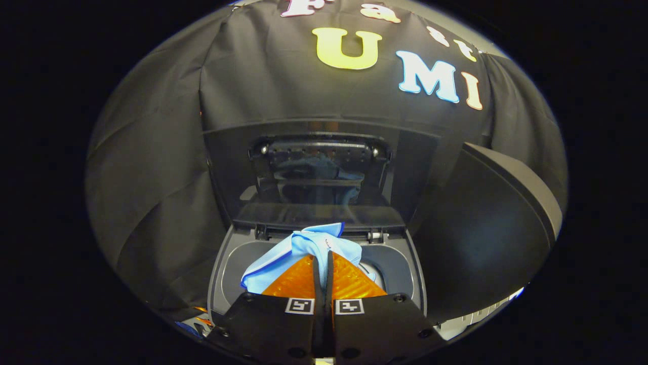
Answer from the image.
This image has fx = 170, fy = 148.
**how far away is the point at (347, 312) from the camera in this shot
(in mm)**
56 mm.

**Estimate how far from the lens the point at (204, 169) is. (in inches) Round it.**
21 in.

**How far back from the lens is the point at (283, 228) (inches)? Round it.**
13 in.

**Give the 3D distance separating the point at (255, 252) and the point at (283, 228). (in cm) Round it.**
8 cm.

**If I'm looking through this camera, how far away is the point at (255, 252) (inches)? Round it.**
12 in.

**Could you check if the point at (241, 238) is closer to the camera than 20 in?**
Yes.

